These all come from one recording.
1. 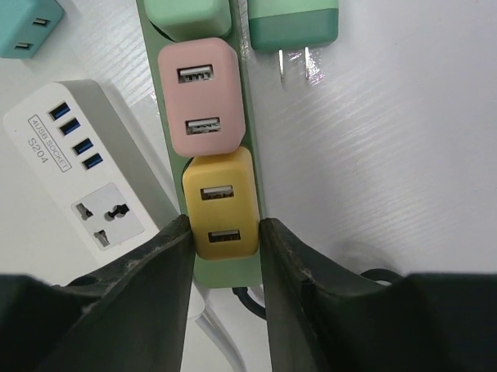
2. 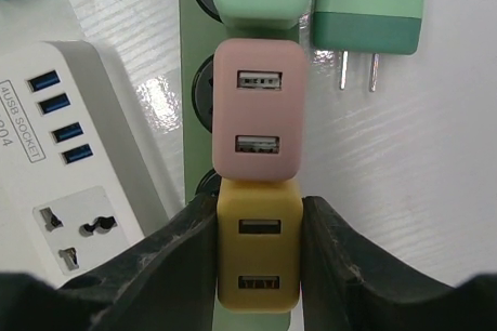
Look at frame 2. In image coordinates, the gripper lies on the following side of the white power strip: right.
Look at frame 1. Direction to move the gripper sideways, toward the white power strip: left.
